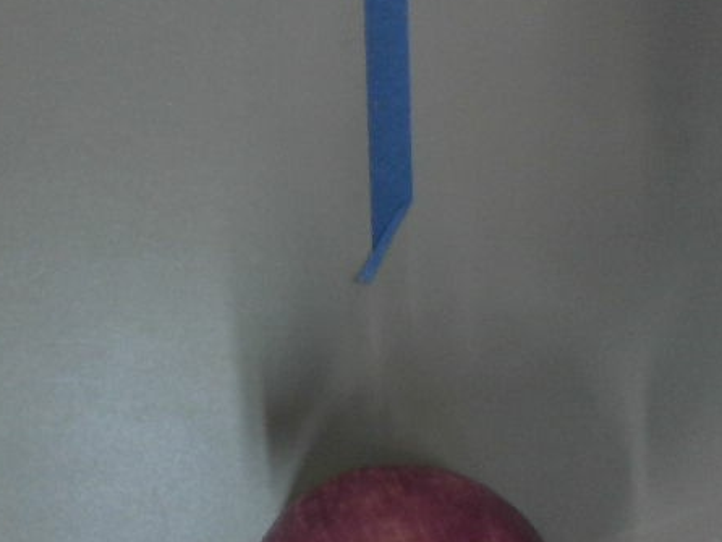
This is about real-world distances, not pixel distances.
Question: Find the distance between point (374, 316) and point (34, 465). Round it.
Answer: 9 cm.

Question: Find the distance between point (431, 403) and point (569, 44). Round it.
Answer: 9 cm.

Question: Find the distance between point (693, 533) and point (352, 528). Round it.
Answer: 10 cm.

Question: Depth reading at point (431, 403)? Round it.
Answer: 18 cm.

